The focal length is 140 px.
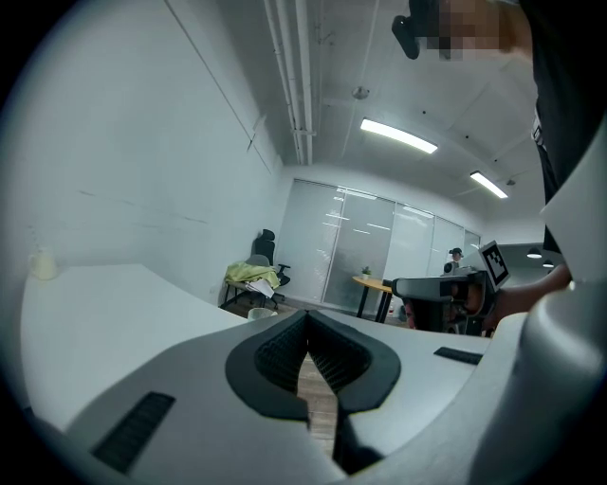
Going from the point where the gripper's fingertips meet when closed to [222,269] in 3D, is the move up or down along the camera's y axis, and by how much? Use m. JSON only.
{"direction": "down", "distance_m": 0.266}

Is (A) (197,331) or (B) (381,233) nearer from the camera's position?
(A) (197,331)

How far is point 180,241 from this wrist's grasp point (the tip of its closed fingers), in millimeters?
1221

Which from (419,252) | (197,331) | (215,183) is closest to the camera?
(197,331)

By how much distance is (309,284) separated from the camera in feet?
8.557

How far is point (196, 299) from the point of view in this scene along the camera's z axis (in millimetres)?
462

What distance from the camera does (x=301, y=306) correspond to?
2.305m

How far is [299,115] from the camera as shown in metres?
1.506

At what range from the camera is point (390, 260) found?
2.514 m

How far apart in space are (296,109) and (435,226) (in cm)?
345.2

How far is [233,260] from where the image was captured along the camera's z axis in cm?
173.6

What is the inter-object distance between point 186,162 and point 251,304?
189.2 centimetres

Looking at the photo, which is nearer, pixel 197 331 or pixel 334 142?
pixel 197 331

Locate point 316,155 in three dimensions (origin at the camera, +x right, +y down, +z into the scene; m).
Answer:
(0.253, -1.802, 2.699)

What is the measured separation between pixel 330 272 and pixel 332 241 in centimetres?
58.5

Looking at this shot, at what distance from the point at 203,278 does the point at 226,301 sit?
0.553 metres

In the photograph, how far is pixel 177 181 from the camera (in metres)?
0.730

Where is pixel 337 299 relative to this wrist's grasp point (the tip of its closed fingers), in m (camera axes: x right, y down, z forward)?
(0.618, 1.041, 2.458)

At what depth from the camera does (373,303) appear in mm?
2449

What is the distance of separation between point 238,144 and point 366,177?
2.413m

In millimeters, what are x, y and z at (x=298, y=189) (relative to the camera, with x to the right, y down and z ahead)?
(-114, -1030, 2702)

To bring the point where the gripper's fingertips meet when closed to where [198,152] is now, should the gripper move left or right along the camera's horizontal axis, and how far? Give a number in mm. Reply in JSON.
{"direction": "left", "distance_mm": 787}

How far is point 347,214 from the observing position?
2.628 meters

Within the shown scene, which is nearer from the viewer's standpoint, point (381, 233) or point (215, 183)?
point (215, 183)

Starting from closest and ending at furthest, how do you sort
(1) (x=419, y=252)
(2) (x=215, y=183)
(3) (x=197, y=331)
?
(3) (x=197, y=331), (2) (x=215, y=183), (1) (x=419, y=252)

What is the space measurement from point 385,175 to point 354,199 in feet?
3.026

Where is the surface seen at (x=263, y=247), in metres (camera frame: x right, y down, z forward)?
(-0.671, 0.089, 2.293)
